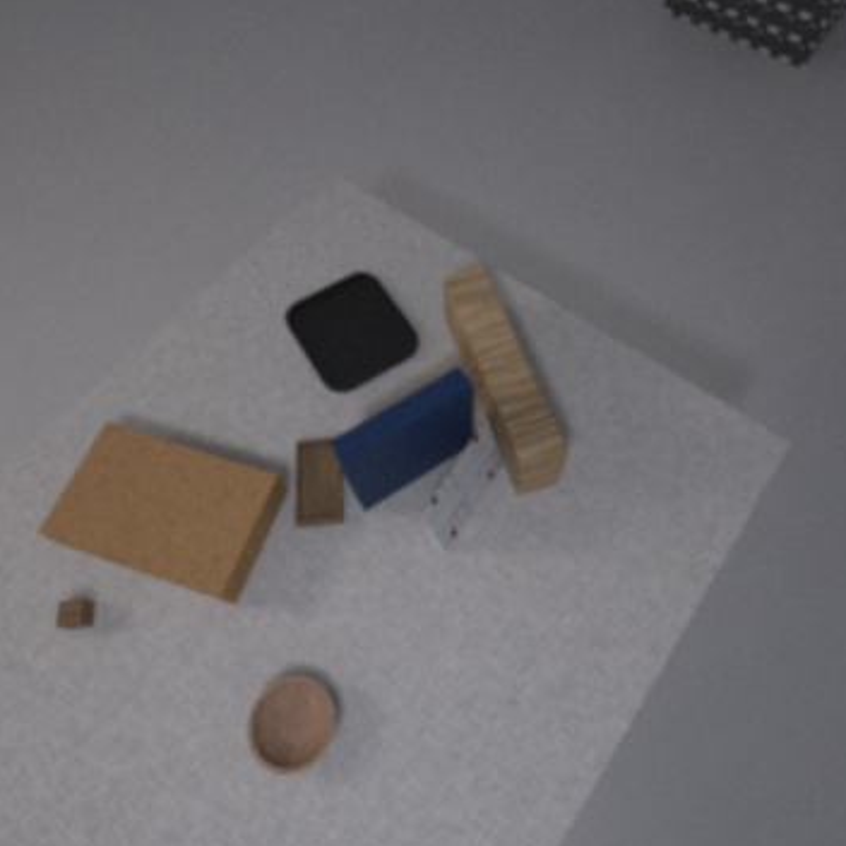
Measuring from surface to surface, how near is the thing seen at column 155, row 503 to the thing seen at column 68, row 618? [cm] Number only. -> 4
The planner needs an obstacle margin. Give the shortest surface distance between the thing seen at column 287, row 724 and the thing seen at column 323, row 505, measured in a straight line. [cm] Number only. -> 15
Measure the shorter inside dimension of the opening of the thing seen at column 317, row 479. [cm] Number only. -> 4
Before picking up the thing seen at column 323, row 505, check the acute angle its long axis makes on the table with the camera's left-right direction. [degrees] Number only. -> 85
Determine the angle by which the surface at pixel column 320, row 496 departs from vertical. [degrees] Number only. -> 90
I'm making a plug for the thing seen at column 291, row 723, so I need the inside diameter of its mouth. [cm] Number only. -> 7
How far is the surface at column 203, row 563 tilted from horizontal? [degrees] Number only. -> 0
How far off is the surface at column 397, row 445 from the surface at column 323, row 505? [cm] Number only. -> 15
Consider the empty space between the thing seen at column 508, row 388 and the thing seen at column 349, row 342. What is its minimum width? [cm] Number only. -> 4
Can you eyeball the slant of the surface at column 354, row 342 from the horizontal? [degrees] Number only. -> 0
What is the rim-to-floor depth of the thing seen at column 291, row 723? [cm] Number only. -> 2
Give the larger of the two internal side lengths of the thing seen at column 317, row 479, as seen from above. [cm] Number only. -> 9
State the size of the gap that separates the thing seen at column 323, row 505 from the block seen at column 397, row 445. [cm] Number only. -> 1
